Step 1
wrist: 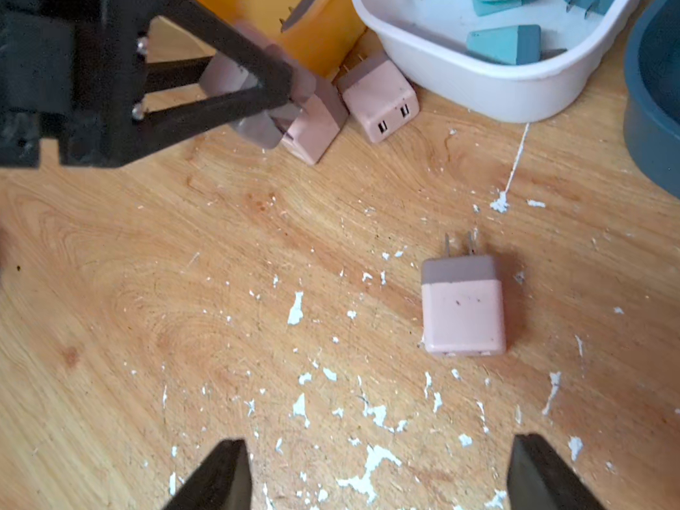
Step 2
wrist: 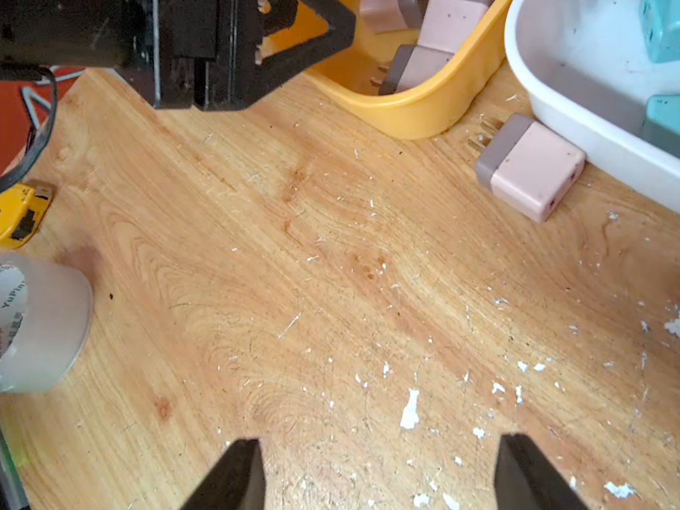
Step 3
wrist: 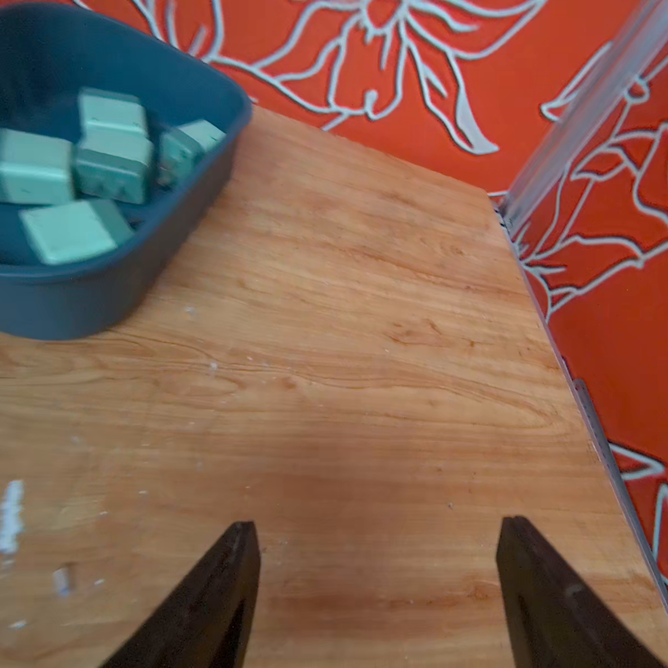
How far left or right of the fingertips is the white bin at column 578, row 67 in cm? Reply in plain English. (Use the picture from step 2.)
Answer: 12 cm to the right, approximately.
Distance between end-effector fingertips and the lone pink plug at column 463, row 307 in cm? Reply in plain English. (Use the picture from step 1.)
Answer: roughly 13 cm
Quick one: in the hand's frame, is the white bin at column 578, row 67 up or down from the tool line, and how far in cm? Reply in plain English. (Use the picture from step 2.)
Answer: Target offset 4 cm up.
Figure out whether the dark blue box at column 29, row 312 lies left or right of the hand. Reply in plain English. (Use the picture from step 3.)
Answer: Left, judging by the image.
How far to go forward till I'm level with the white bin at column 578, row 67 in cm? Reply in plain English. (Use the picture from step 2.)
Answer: About 22 cm.
